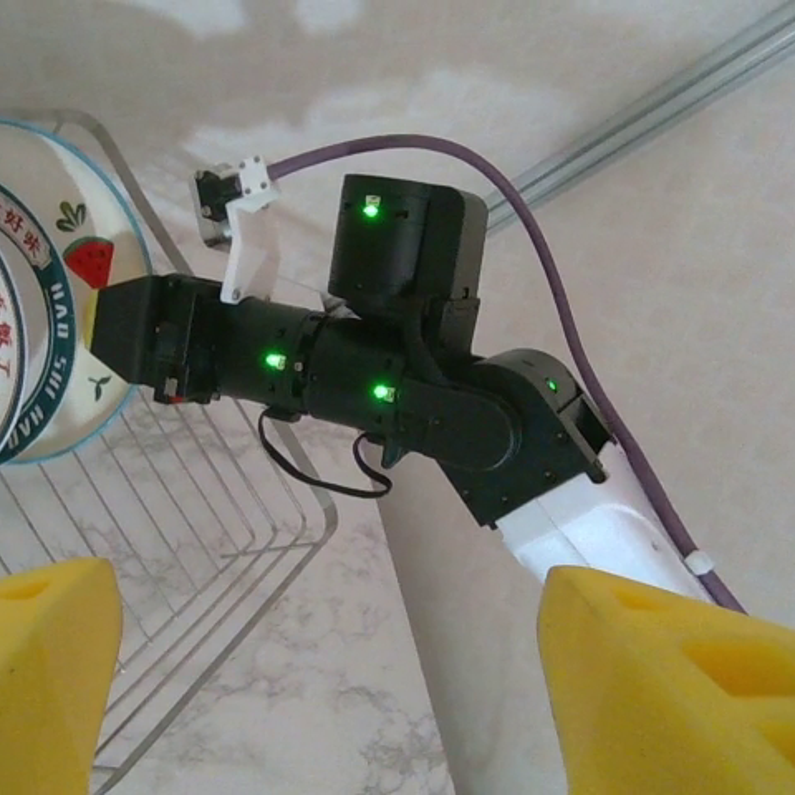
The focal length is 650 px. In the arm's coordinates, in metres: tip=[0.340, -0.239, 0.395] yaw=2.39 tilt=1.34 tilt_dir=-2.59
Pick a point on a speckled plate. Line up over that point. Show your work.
Speckled plate: at (65, 189)
Going straight down, the gripper lands: left of the image
Offset right in the image ≈ -0.018 m (measured in the arm's xy plane; from this camera angle, the point appears right of the landing spot)
Offset up in the image ≈ 0.294 m
Image right, in the arm's axes = (cos(yaw), sin(yaw)) = (cos(2.39), sin(2.39)) = (-0.731, 0.683)
Image up, in the arm's axes = (-sin(yaw), cos(yaw)) = (-0.683, -0.731)
Move = offset right · image right + offset up · image up = -0.018 · (-0.731, 0.683) + 0.294 · (-0.683, -0.731) = (-0.188, -0.227) m
Goal = tip + move = (0.340, -0.239) + (-0.188, -0.227) = (0.152, -0.466) m
Length of the move = √((-0.188)² + (-0.227)²) = 0.295 m
Lined up before moving (within 0.02 m)? 0.295 ≥ 0.02, so no
